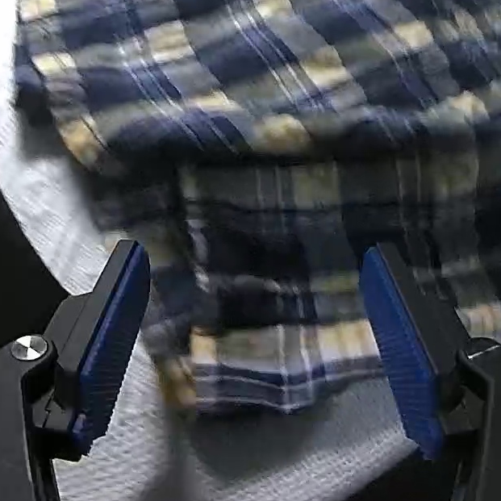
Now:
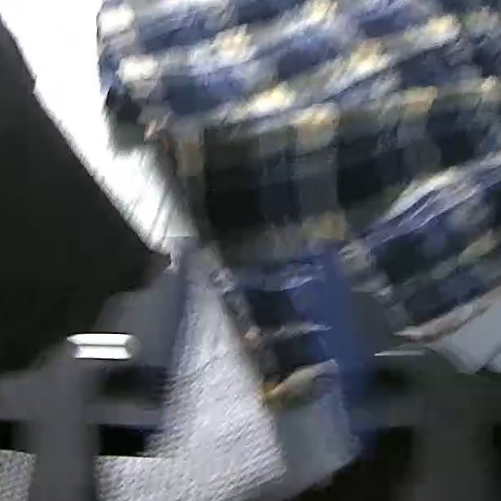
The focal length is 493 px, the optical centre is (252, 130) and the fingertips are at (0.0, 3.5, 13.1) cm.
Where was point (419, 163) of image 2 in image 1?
[386, 187]
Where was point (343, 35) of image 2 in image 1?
[297, 35]
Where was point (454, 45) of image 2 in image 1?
[427, 53]
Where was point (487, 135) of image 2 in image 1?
[472, 154]
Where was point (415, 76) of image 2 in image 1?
[382, 88]
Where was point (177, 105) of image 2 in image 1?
[99, 106]
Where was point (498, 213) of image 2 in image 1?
[483, 241]
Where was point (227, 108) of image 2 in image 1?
[155, 113]
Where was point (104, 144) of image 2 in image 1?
[11, 146]
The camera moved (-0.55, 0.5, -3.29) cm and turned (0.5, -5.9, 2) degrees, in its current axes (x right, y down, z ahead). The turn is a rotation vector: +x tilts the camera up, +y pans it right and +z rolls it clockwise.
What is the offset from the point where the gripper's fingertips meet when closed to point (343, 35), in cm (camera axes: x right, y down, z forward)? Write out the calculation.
Match in image 1: (297, 35)
Lens distortion: small
Corrected for the turn = (297, 35) rotated by (-0.5, 5.9, -2) degrees = (345, 36)
Disparity in x = 345 − 343 = 2 px, too small to triangulate
Estimated depth ≈ 22.0 cm
Right of the camera ≈ 4.1 cm
Down from the camera ≈ -4.4 cm
Offset = (right, down, depth) − fingertips = (4.1, -4.4, 22.0) − (0.0, 3.5, 13.1) = (4.1, -7.9, 8.9) cm
Between the fingers? no
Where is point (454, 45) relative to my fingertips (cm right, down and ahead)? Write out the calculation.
Match in image 1: (427, 53)
Lens distortion: too large to triangulate
Estimated depth ≈ 21.8 cm
Right of the camera ≈ 9.6 cm
Down from the camera ≈ -4.0 cm
Offset = (right, down, depth) − fingertips = (9.6, -4.0, 21.8) − (0.0, 3.5, 13.1) = (9.6, -7.5, 8.7) cm
Between the fingers? no
